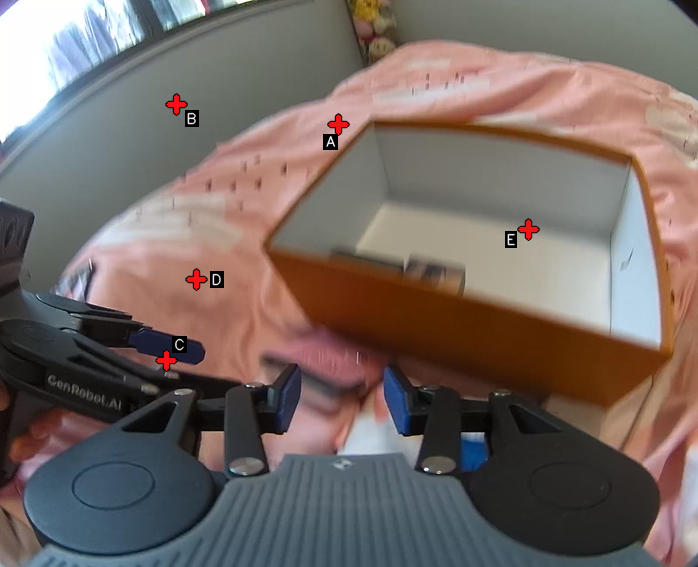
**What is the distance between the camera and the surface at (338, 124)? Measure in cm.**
49.8 cm

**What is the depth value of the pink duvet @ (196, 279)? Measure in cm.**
31.1 cm

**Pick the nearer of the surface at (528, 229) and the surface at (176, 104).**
the surface at (528, 229)

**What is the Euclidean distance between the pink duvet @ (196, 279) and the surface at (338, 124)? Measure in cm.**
35.6 cm

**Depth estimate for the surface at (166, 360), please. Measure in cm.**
23.3 cm

